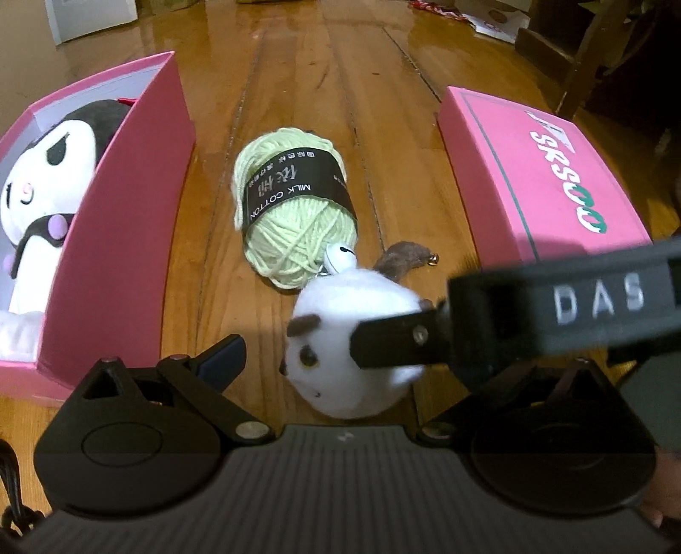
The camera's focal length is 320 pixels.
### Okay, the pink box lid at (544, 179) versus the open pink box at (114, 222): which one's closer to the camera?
The open pink box.

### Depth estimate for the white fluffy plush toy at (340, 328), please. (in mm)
136mm.

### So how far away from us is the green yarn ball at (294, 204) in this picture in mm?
169mm.

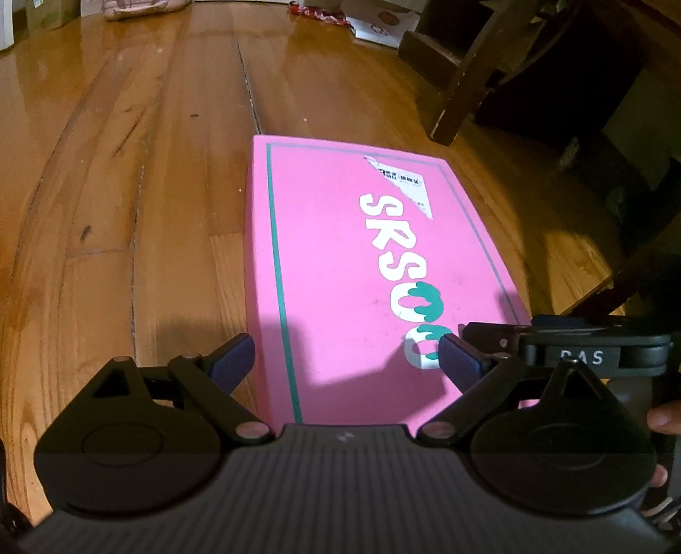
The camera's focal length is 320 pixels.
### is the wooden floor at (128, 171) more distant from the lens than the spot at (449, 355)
Yes.

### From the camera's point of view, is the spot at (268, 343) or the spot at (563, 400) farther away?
The spot at (268, 343).

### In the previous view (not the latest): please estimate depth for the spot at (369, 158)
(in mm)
311mm.

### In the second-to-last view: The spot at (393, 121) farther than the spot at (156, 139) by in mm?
158mm.

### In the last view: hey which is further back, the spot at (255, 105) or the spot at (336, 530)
The spot at (255, 105).

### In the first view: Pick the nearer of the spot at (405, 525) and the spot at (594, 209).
The spot at (405, 525).

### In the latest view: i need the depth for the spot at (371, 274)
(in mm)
205mm.

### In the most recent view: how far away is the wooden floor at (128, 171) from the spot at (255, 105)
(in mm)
204mm.

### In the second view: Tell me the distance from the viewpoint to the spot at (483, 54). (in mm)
337mm.

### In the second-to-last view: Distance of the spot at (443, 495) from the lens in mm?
42mm.

